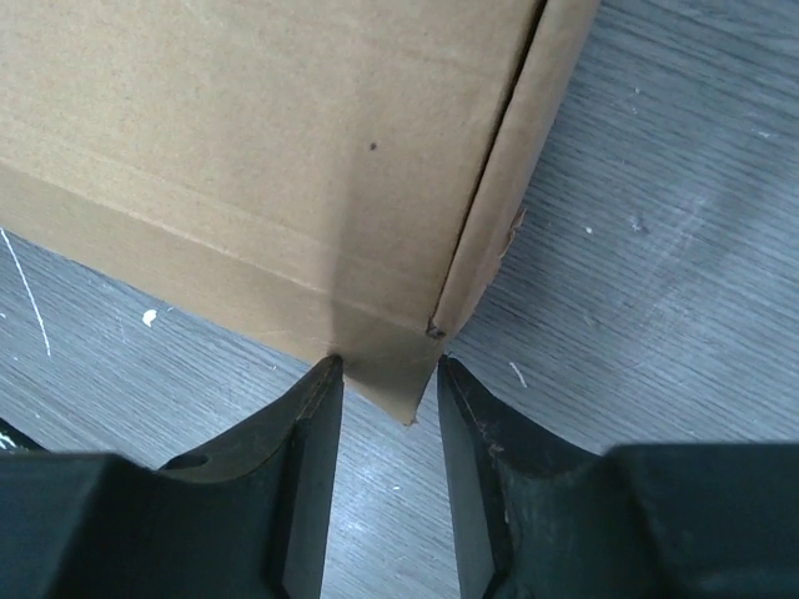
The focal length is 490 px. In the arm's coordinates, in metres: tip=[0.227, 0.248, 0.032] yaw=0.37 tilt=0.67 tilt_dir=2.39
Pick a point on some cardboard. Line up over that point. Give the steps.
Cardboard: at (297, 169)
Spot straight below the gripper: (385, 363)
Offset right in the picture ≈ -0.015 m
Offset up in the picture ≈ 0.057 m
Picture right, in the arm's axes = (cos(yaw), sin(yaw)) = (cos(0.37), sin(0.37)) = (0.932, 0.362)
Picture up, in the arm's axes = (-sin(yaw), cos(yaw)) = (-0.362, 0.932)
Move = offset right × picture right + offset up × picture up = -0.015 × (0.932, 0.362) + 0.057 × (-0.362, 0.932) = (-0.035, 0.048) m
Goal = tip + move = (0.227, 0.248) + (-0.035, 0.048) = (0.192, 0.296) m
Distance to move = √((-0.035)² + 0.048²) = 0.059 m
Lined up before moving (within 0.02 m)? 0.059 ≥ 0.02, so no
